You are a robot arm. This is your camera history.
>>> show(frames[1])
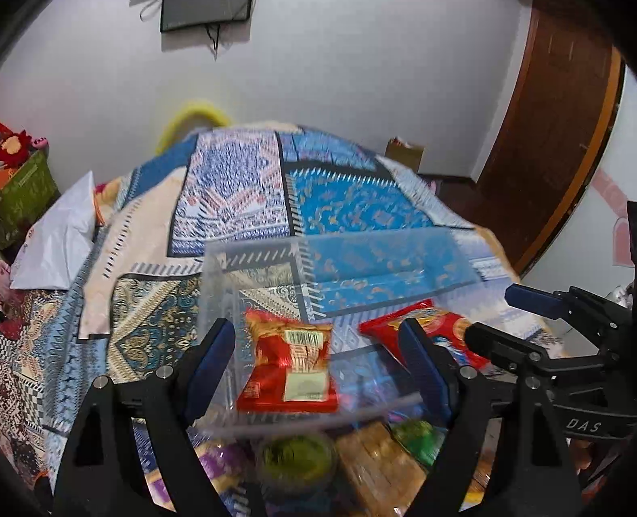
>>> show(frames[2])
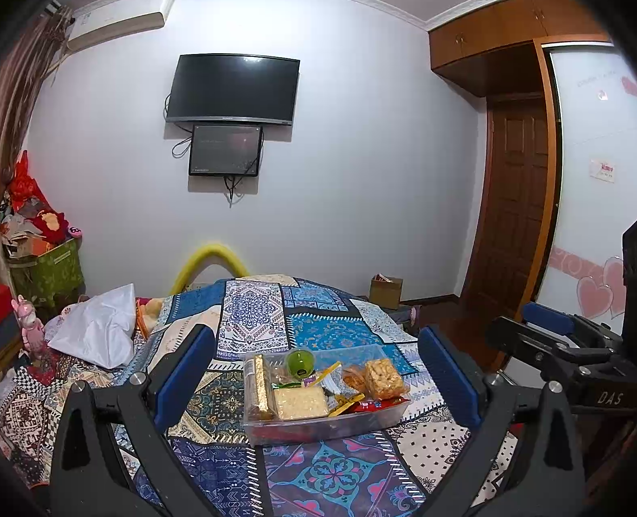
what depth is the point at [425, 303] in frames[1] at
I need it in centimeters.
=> 24.3 centimetres from the camera.
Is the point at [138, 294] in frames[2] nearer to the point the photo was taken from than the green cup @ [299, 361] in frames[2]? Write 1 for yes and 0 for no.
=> 0
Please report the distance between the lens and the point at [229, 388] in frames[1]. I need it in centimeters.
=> That's 18.5 centimetres.
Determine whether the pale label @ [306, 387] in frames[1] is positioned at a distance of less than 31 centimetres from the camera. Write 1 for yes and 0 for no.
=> 1
